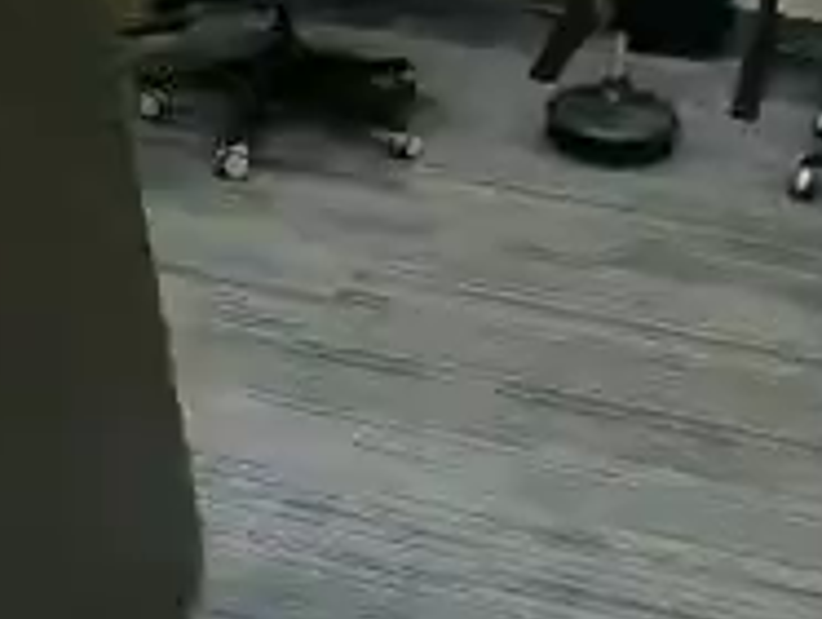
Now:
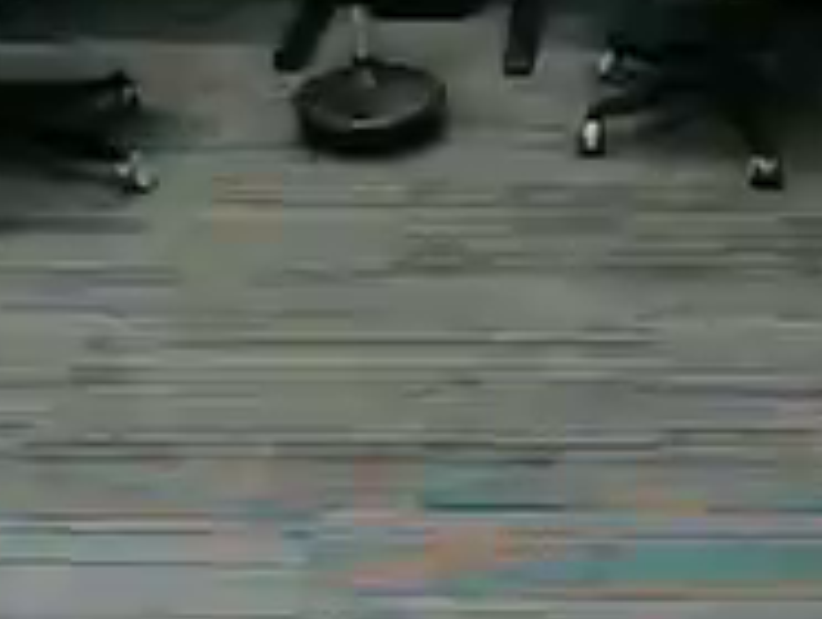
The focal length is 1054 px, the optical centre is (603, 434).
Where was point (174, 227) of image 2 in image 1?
[432, 193]
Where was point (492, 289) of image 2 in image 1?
[696, 294]
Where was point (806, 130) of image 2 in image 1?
out of view
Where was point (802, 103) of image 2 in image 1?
out of view
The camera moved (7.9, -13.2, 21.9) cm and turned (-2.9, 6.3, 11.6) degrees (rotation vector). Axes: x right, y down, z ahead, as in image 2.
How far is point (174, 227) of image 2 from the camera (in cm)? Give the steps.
Same point in image 1: (432, 193)
Lens distortion: small
With the camera's turn undone = (432, 193) rotated by (2.9, -6.3, -11.6) degrees = (255, 182)
Disparity in x = 255 - 174 = 81 px
Pixels from centre = 255 - 603 = -348 px
Depth = (focal length * move right - pixels from centre * move ahead) / disparity = (1054 * 7.9 - (-348) * 21.9) / 81 = (8326.6 - (-7621.2)) / 81 = 15947.8 / 81 = 196.9 cm
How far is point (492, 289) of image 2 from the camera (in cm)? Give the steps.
Same point in image 1: (696, 294)
Lens distortion: small
With the camera's turn undone = (696, 294) rotated by (2.9, -6.3, -11.6) degrees = (545, 236)
Disparity in x = 545 - 492 = 53 px
Pixels from centre = 545 - 603 = -58 px
Depth = (focal length * move right - pixels from centre * move ahead) / disparity = (1054 * 7.9 - (-58) * 21.9) / 53 = (8326.6 - (-1270.2)) / 53 = 9596.8 / 53 = 181.1 cm
